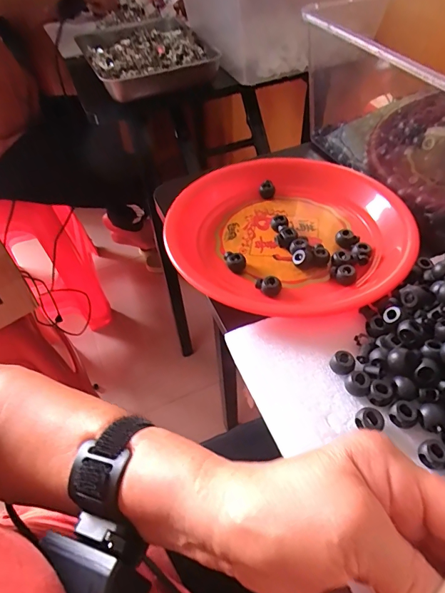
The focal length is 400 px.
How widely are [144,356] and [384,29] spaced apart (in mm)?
972

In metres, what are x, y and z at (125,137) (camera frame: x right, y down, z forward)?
(-0.190, -0.312, 0.781)

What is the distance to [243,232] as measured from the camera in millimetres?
407

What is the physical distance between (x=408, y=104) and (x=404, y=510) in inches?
19.02

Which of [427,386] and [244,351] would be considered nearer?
[427,386]

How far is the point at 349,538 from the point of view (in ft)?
0.51

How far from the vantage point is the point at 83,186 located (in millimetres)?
924

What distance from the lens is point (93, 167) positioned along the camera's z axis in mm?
873

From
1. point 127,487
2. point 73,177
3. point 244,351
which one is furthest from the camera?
point 73,177

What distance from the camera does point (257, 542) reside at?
0.17m

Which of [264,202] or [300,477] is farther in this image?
[264,202]

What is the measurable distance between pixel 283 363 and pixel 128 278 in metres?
1.20

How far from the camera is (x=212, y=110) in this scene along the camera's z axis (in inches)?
49.44

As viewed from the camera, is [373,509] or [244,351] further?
[244,351]

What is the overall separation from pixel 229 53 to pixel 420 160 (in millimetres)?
401

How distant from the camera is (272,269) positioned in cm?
37.1

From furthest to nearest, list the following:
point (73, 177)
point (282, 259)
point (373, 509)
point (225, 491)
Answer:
point (73, 177), point (282, 259), point (225, 491), point (373, 509)

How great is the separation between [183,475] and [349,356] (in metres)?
0.15

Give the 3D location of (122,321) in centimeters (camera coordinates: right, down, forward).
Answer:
(-31.4, 7.9, 125.3)

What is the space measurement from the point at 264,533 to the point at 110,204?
0.96 metres

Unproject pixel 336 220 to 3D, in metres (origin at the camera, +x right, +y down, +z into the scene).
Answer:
(0.117, -0.078, 0.409)

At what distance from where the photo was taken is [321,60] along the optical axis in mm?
645

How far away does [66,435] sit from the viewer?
251mm
